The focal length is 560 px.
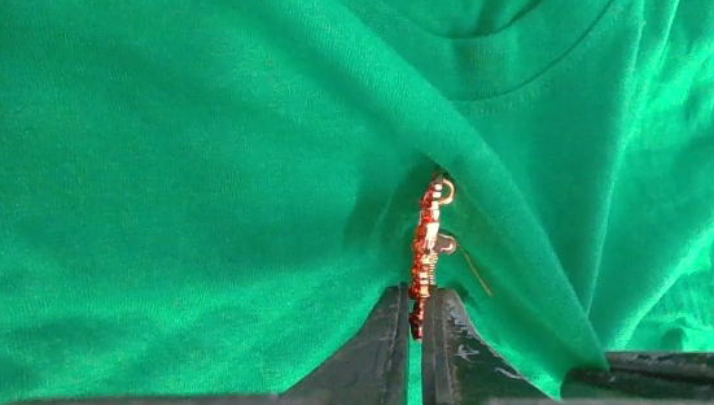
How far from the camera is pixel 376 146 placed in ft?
0.50

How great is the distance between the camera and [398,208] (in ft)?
0.51

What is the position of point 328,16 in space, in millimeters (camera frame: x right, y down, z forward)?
(-6, -45, 141)

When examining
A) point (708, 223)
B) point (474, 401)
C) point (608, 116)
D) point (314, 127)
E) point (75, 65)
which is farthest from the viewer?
point (708, 223)

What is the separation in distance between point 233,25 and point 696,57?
0.577 ft

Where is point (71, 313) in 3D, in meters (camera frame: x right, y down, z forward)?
(-0.060, 0.024, 0.126)

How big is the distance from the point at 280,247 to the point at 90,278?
0.139 feet

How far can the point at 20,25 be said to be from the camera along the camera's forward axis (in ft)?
0.39

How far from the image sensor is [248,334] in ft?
0.48

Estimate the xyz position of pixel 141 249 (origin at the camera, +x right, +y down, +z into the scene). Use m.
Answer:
(-0.047, 0.011, 0.131)

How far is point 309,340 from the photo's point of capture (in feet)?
0.50

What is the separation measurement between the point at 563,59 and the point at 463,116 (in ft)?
0.13

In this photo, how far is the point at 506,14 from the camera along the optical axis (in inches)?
6.65

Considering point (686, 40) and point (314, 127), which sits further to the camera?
point (686, 40)

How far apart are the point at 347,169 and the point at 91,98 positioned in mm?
60

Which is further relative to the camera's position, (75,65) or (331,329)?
(331,329)

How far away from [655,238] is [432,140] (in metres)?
0.11

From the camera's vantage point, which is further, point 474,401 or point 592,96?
point 592,96

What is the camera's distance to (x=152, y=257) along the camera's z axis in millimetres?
132

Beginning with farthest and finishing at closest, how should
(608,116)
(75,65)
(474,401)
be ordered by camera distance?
(608,116) → (75,65) → (474,401)

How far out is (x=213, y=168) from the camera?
13.7 centimetres

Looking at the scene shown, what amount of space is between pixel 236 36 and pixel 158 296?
6.2 centimetres

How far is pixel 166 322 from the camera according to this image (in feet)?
0.45
